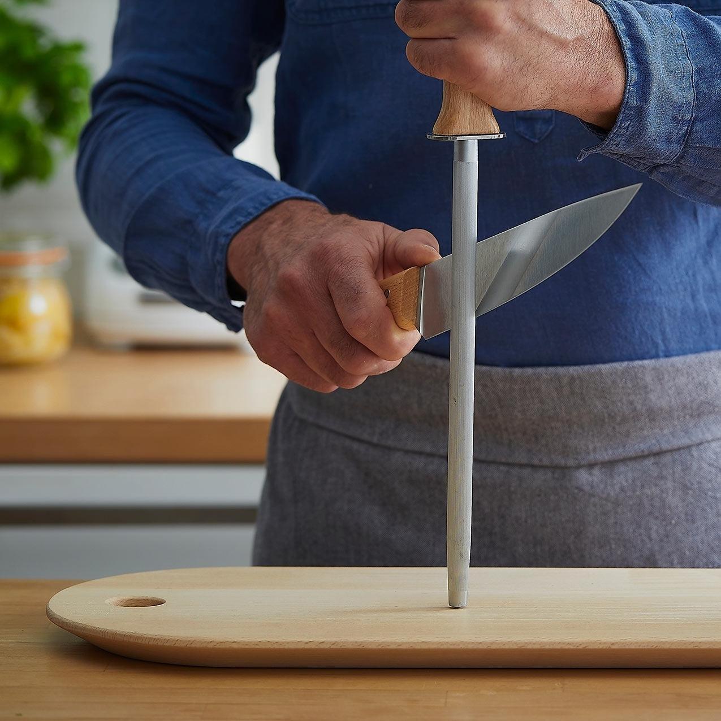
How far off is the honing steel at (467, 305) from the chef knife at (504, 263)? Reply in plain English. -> About 0.032 m, straight-line.
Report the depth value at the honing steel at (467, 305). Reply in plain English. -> Looks like 0.878 m.
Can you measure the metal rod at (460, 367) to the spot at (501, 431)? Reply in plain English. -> Around 0.186 m.
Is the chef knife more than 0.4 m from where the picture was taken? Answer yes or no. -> Yes
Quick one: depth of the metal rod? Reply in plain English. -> It's 0.886 m away.
